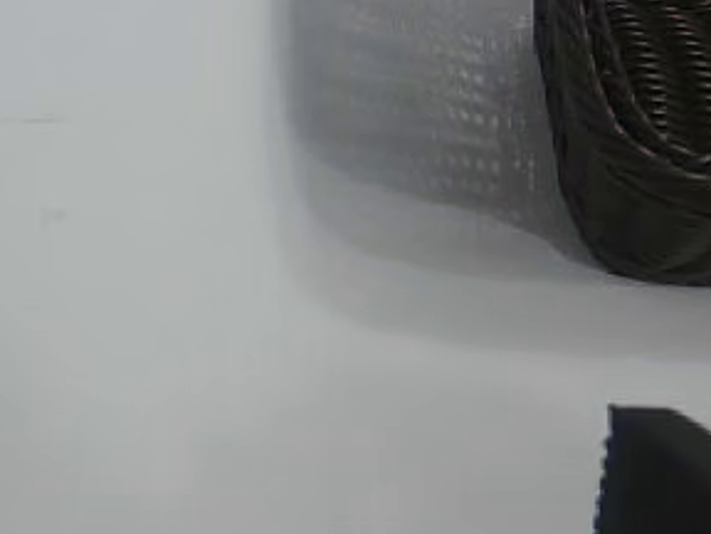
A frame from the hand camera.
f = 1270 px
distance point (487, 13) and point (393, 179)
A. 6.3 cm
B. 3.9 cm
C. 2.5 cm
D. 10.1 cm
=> D
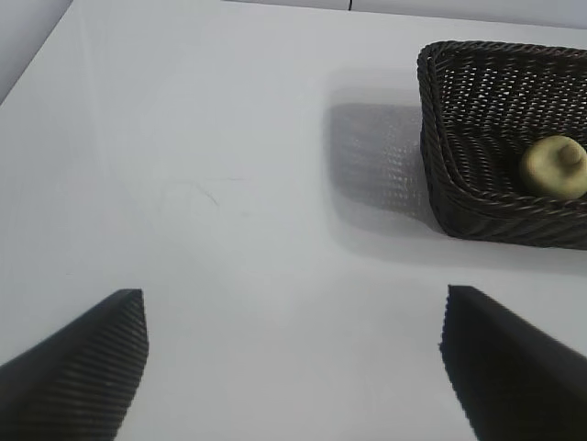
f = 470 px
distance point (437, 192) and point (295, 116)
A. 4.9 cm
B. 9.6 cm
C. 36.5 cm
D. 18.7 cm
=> D
